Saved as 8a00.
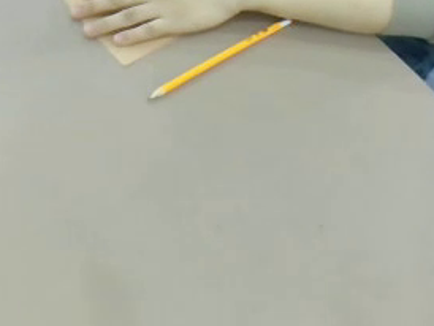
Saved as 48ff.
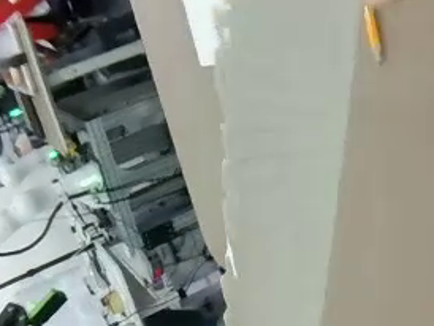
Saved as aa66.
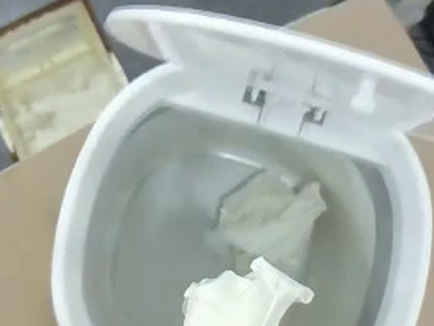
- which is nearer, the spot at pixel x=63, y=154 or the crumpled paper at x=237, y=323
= crumpled paper at x=237, y=323
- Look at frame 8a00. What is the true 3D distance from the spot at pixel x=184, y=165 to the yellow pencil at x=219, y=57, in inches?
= 4.9
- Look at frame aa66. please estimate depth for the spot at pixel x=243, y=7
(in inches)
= 52.2
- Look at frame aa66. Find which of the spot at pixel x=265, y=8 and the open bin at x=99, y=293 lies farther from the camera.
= spot at pixel x=265, y=8
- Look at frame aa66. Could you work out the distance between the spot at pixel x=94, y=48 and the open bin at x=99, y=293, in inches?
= 37.2
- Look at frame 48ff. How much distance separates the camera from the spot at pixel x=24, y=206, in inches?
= 96.4
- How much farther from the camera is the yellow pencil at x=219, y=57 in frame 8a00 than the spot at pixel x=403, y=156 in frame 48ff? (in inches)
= 5.0
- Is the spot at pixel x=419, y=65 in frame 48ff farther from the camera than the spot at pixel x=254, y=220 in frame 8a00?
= no
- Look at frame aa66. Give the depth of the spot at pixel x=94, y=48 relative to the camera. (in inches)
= 42.9
